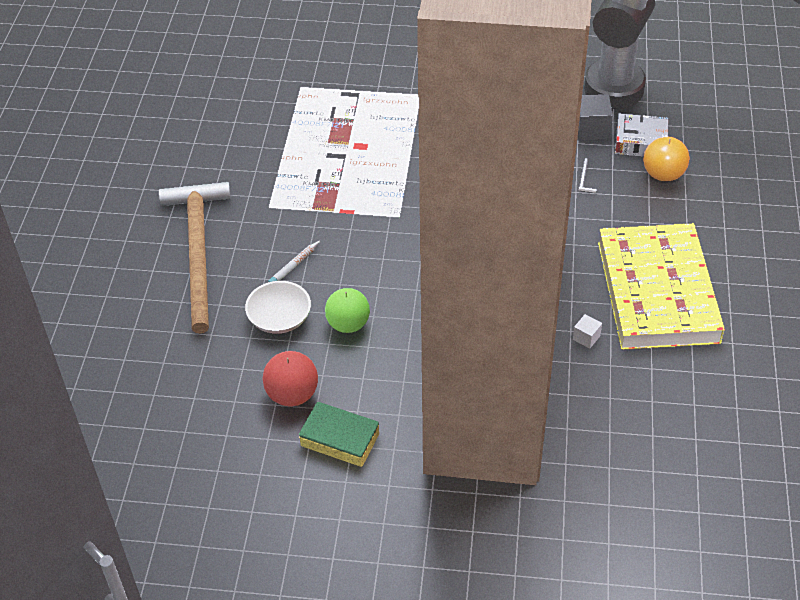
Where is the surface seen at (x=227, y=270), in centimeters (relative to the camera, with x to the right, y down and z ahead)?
(-26.3, -4.5, 197.8)

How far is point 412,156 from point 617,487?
0.698m

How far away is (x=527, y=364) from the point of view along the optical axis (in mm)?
1524

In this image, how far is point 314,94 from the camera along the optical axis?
7.360 feet

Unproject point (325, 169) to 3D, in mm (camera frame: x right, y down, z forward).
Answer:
(-122, -213, 2119)

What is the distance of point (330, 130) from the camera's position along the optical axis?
7.157 feet

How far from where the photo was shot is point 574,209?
2048 mm

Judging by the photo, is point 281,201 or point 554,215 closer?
point 554,215

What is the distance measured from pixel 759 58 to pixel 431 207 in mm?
1159

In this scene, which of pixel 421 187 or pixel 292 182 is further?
pixel 292 182

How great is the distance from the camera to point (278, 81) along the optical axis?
226.9cm

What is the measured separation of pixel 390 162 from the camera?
6.979ft

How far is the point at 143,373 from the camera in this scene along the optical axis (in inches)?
72.86

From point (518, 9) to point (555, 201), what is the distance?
22.3cm

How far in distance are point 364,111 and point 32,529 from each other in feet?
4.253

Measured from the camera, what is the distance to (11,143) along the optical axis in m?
2.177

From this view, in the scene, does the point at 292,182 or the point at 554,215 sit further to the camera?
the point at 292,182
